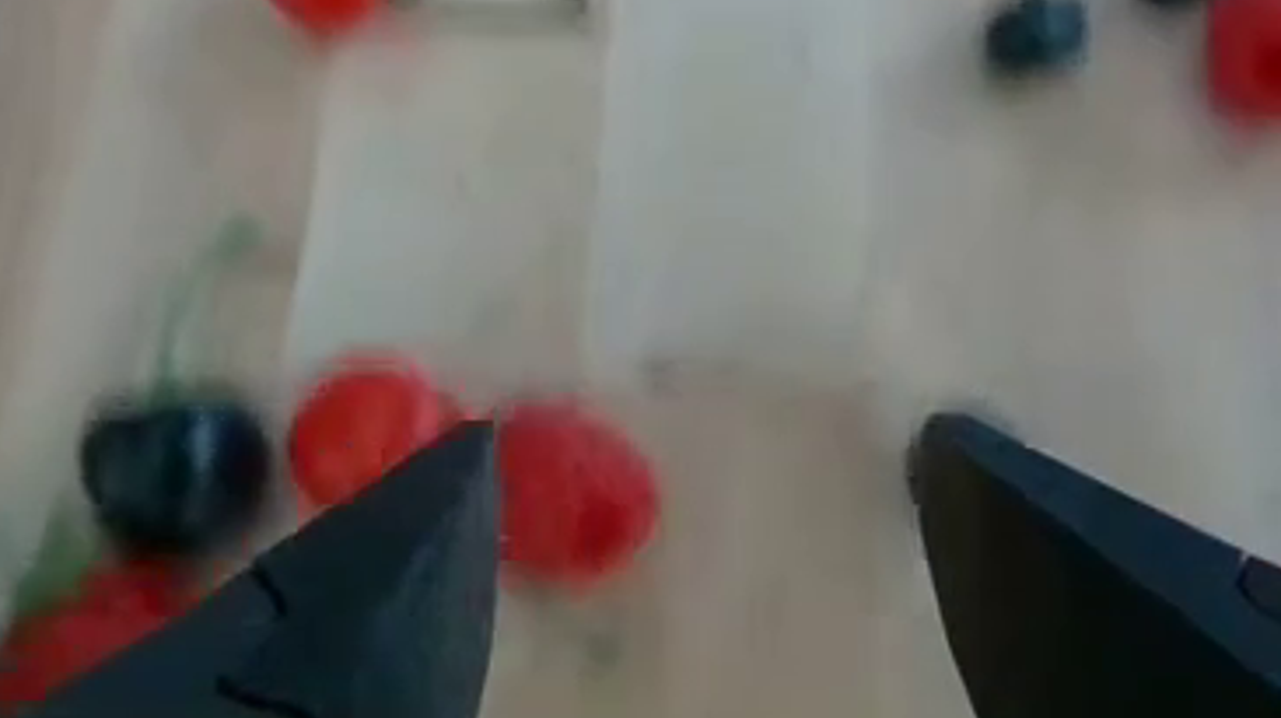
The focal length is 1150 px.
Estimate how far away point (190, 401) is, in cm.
15.7
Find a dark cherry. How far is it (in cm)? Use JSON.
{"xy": [173, 467], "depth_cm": 15.3}
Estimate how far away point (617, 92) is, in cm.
18.3
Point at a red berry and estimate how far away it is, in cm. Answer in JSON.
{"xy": [572, 495], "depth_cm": 14.6}
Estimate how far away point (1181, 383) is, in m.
0.159
